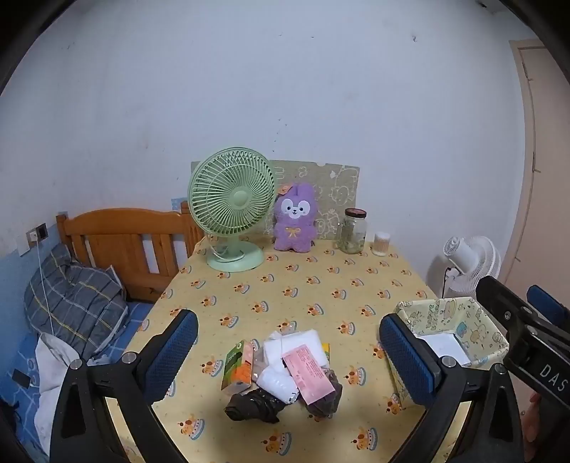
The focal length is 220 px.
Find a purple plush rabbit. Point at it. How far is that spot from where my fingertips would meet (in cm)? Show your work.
Where the fingertips would meet: at (286, 306), depth: about 13.1 cm
Purple plush rabbit: at (295, 218), depth: about 66.9 cm
Forward = object depth - fingertip depth = 66.9 - 13.1 = 53.8 cm
Right of the fingertips: about 2.5 cm
Down from the fingertips: about -12.7 cm
Distance = sqrt(forward^2 + right^2 + down^2) = sqrt(53.8^2 + 2.5^2 + (-12.7)^2) = 55.3 cm
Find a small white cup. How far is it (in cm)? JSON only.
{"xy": [380, 243], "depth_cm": 69.0}
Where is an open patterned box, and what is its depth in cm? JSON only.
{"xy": [452, 338], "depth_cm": 33.0}
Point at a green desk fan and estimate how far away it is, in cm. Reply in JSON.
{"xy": [231, 209], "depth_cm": 46.4}
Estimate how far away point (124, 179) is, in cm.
68.0
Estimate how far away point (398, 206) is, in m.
0.751
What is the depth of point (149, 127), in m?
0.605
